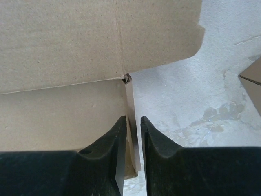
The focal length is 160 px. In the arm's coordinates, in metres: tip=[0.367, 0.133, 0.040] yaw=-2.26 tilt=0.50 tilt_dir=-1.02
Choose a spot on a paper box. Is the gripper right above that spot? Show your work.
Paper box: pixel (61, 49)
Going straight down, the gripper lands at: (132, 117)
Error right in the image ≈ -0.047 m
Error up in the image ≈ 0.065 m
Image right, in the arm's axes = (cos(yaw), sin(yaw)) = (cos(-2.26), sin(-2.26)) = (-0.636, -0.772)
Image up, in the arm's axes = (-sin(yaw), cos(yaw)) = (0.772, -0.636)
Move = error right × image right + error up × image up = -0.047 × (-0.636, -0.772) + 0.065 × (0.772, -0.636) = (0.080, -0.005) m
New position = tip + move = (0.367, 0.133) + (0.080, -0.005) = (0.447, 0.128) m
Distance to move = √(0.080² + (-0.005)²) = 0.080 m
Lined up (within 0.02 m)? 0.080 ≥ 0.02, so no
